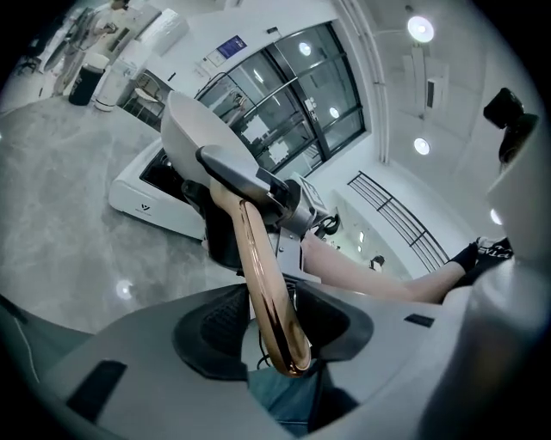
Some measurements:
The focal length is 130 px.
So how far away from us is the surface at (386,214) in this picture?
3.19 metres
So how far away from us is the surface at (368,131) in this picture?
3.18 metres
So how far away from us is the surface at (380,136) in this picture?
3.07 metres
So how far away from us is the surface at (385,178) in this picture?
3.53 metres
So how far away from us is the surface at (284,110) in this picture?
2.37 metres
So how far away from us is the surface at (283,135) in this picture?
2.82 metres
